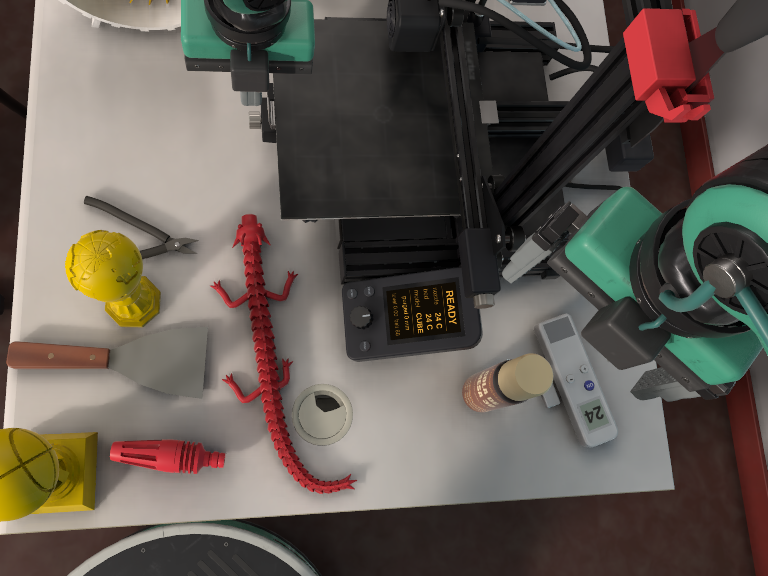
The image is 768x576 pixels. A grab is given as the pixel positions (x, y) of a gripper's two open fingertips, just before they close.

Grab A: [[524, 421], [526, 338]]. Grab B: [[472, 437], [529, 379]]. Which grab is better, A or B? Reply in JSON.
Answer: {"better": "A", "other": "finger_hits_object"}

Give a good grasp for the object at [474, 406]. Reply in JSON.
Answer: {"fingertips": [[509, 349], [532, 409]]}

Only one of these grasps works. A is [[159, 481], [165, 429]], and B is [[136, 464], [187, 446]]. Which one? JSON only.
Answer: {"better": "A", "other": "too_narrow"}

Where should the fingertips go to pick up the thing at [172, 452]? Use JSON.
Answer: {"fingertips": [[166, 482], [174, 429]]}

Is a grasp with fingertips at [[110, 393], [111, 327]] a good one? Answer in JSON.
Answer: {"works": true}

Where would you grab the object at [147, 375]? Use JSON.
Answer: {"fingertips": [[107, 381], [113, 336]]}

